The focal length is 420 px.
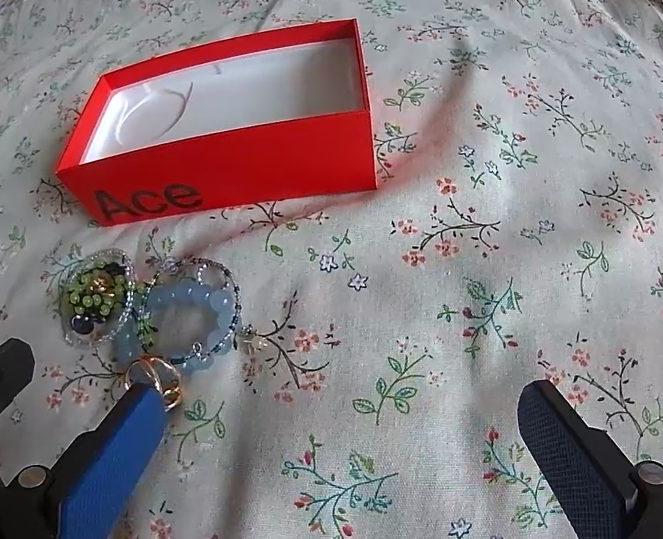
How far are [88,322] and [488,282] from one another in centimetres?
22.2

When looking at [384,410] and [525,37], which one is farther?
[525,37]

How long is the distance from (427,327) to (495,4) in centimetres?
35.1

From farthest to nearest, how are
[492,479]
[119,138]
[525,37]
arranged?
[525,37] > [119,138] > [492,479]

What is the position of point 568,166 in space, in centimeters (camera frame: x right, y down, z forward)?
(15.0, -6.5, 23.3)

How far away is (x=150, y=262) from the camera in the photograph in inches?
9.09

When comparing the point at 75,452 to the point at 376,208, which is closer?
the point at 75,452

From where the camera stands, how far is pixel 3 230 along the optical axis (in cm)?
25.0

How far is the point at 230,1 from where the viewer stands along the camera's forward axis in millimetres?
379

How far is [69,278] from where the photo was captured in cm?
23.0

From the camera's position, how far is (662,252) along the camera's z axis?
0.197m

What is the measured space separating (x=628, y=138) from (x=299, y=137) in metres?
0.238

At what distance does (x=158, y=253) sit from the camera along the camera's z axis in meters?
0.231

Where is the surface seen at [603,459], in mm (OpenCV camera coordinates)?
(54, 38, 66)

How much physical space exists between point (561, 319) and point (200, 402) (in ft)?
0.597

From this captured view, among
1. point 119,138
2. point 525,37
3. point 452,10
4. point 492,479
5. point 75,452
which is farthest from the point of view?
point 452,10

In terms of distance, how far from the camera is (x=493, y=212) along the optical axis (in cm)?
22.3

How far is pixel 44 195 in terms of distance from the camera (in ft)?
0.849

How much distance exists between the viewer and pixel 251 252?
216 millimetres

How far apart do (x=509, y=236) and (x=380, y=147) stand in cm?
9.5

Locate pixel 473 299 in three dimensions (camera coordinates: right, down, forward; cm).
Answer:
(7.0, 1.5, 20.0)

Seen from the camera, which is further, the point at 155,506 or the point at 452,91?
the point at 452,91

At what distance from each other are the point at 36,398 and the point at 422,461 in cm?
21.0
